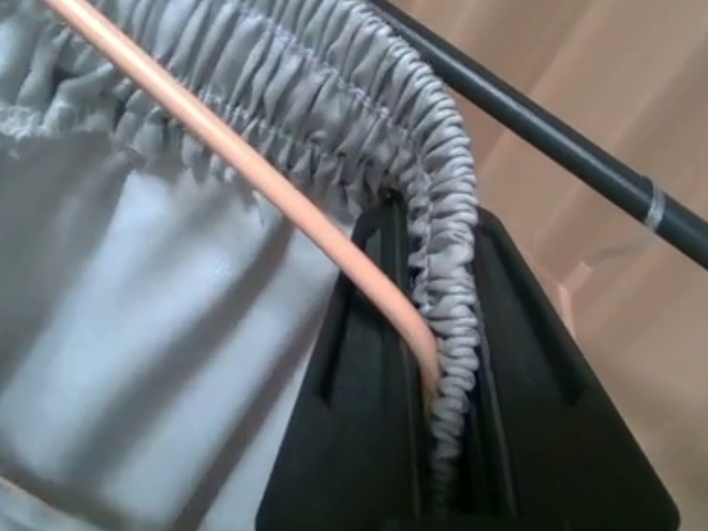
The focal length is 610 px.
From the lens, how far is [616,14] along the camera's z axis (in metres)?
0.470

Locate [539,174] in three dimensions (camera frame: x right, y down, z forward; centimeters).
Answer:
(17.6, -8.6, 56.2)

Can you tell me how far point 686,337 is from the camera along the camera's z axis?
1.855 feet

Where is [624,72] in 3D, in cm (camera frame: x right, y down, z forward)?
(22.5, -16.1, 48.7)

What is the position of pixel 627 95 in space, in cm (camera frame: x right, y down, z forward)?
(23.1, -14.4, 49.4)

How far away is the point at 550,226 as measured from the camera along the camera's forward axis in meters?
0.572

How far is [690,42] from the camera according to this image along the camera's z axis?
460 millimetres

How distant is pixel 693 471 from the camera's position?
61.6 centimetres

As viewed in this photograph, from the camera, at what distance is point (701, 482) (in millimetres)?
620

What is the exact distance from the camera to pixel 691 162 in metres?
0.499

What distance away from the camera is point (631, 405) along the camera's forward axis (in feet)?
2.024

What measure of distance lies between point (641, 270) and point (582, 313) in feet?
0.241

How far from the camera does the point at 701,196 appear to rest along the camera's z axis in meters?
0.508
